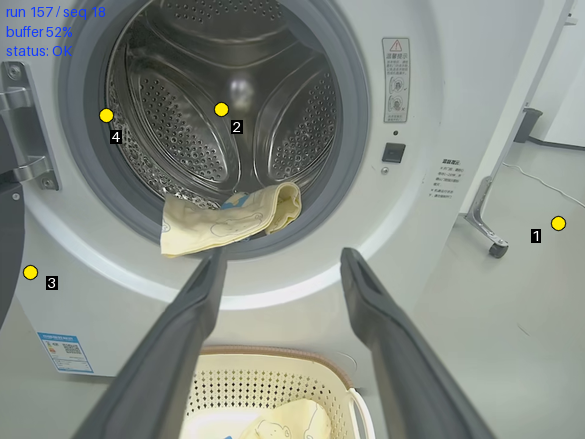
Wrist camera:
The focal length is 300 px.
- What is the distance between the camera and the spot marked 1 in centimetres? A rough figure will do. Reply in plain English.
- I'd estimate 138 centimeters.
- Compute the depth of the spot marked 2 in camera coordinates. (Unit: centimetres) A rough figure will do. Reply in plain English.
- Approximately 41 centimeters.
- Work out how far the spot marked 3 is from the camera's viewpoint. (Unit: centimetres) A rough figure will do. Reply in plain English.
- Depth: 39 centimeters.
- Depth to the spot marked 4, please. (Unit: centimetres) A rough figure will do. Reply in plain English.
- Looks like 38 centimeters.
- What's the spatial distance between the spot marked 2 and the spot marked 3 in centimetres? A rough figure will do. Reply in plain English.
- Straight line: 34 centimeters.
